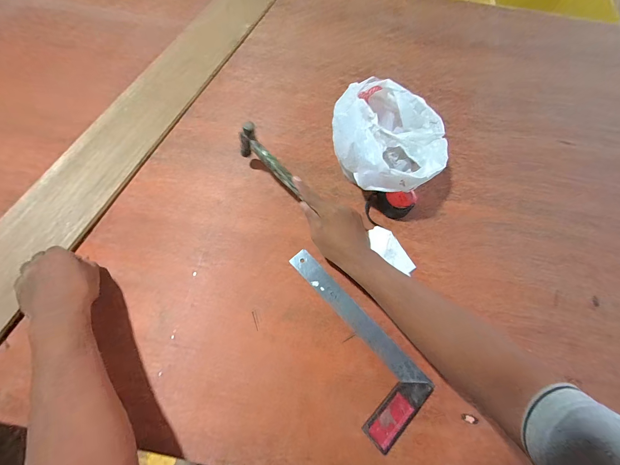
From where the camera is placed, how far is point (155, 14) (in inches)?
29.10

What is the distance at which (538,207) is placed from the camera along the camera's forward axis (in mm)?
557

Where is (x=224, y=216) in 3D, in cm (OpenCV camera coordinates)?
(-16.1, -2.9, 51.4)

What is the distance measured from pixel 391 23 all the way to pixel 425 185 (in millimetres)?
541

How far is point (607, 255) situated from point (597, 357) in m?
0.200

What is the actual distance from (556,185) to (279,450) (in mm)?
711

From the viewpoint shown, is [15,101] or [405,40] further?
[405,40]

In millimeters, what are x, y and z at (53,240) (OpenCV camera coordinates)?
(-436, 14, 462)

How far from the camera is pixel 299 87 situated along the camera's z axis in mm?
656

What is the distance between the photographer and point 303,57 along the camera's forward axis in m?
0.700

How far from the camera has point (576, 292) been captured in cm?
50.0

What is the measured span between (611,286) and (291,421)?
62.4cm

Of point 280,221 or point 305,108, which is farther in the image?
point 305,108

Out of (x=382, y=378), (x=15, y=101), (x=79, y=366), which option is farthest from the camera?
(x=15, y=101)

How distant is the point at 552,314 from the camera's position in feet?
1.580

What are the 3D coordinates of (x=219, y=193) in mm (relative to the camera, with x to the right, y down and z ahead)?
(-176, -76, 530)

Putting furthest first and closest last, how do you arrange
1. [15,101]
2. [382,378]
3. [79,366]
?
[15,101]
[382,378]
[79,366]

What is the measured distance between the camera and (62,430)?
0.278m

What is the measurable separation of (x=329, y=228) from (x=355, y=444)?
32.2 centimetres

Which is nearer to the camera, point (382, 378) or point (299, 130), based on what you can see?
point (382, 378)

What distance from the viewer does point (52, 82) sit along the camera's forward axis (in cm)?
60.3

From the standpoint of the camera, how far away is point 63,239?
468mm

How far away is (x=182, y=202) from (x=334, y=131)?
1.041ft
